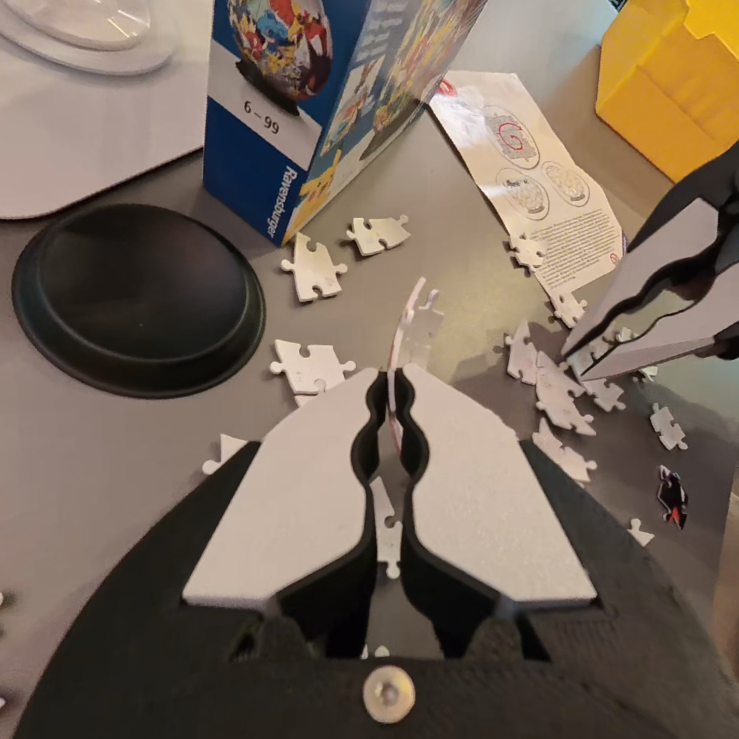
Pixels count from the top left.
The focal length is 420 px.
Along the camera's viewing axis, the point at column 145, row 308 is 17.1 cm out.
Along the camera's viewing axis, the point at column 72, row 207 is 19.0 cm out.
Along the camera's viewing axis, the point at column 295, row 486 is 8.1 cm out.
Along the camera's viewing axis, the point at column 666, row 358 is 21.7 cm out.
Along the camera's viewing axis, the point at column 214, row 44 is 16.1 cm out.
Along the camera's viewing axis, the point at column 477, row 143 is 33.9 cm out.
